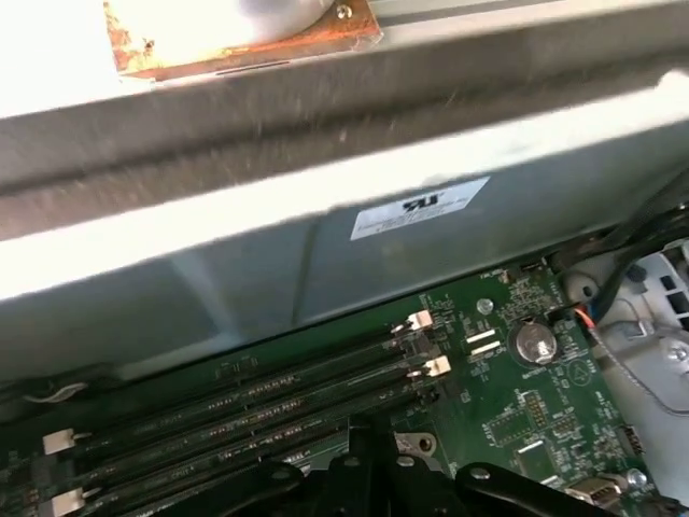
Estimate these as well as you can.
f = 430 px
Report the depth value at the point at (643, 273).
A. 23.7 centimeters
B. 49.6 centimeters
A.

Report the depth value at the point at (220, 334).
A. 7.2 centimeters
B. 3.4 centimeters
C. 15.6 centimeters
C.

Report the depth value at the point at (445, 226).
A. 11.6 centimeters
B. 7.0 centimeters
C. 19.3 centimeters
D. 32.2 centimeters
A.

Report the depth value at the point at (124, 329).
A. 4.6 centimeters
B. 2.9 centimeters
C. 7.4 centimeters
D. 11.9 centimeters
D.

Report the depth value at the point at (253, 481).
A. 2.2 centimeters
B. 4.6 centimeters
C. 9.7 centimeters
C.

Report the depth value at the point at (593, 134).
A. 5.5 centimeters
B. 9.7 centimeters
A.

